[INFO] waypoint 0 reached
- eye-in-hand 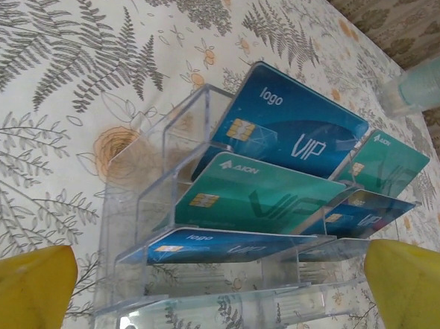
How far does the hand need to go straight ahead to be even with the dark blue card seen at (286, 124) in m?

0.049 m

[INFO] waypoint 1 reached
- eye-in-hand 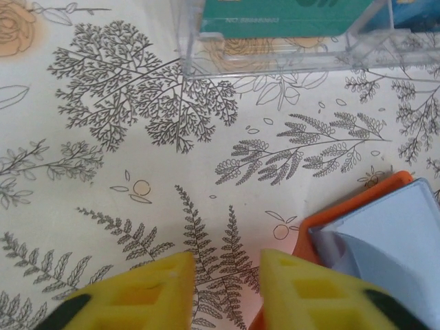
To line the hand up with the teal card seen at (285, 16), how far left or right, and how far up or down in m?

right: 0.029 m, then up: 0.080 m

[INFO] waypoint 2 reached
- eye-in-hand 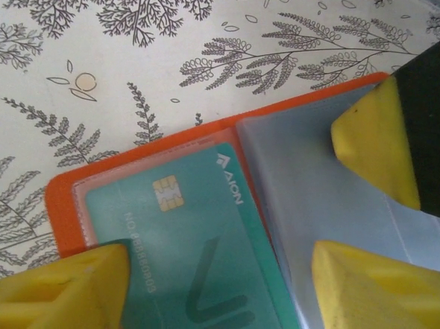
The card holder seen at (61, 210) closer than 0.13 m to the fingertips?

yep

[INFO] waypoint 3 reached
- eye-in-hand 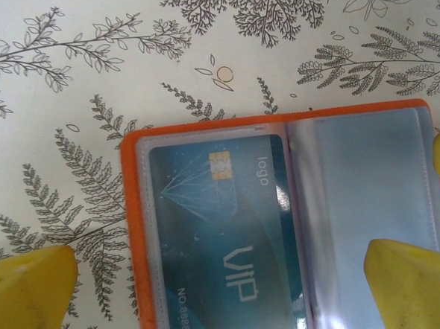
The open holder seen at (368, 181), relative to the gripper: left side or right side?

right

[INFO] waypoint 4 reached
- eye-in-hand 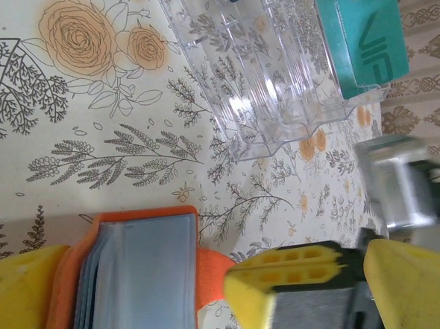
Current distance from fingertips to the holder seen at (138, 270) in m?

0.089 m

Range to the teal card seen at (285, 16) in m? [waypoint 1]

0.129 m

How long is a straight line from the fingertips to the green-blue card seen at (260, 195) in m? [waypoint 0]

0.045 m

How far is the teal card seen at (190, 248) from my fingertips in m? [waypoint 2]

0.011 m

